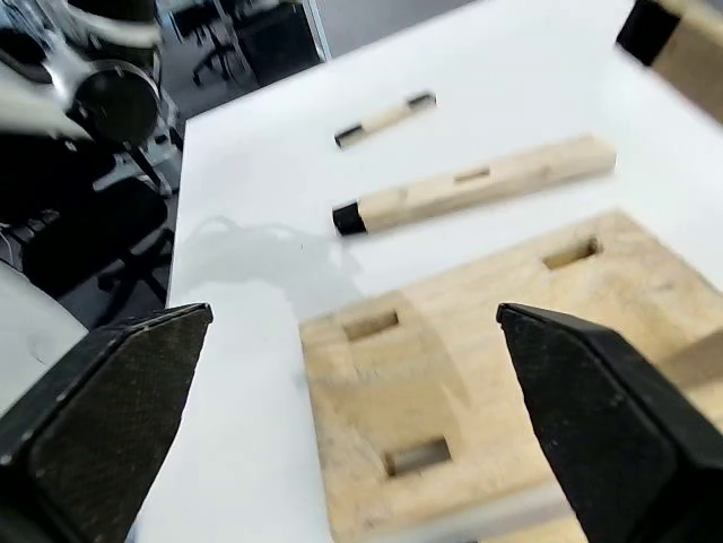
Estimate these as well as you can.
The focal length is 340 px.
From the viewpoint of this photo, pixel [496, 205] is 11.2 in away.
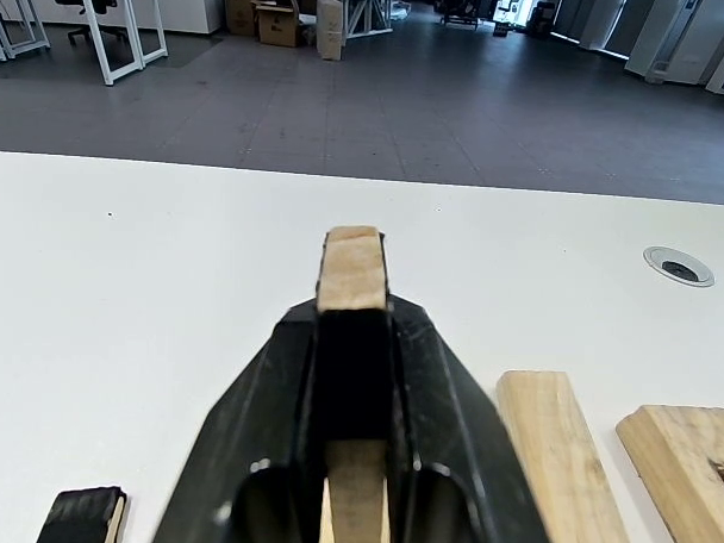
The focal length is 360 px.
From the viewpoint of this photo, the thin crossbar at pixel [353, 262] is 3.0 in away.
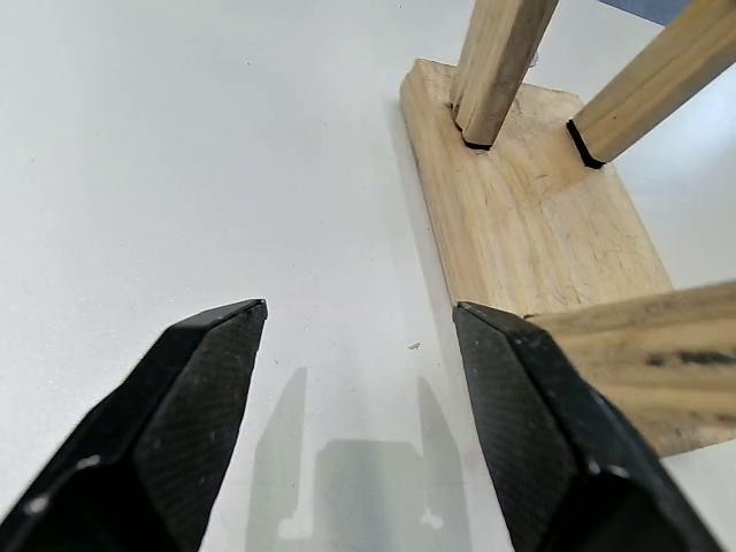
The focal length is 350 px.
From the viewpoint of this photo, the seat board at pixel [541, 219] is 7.1 in away.
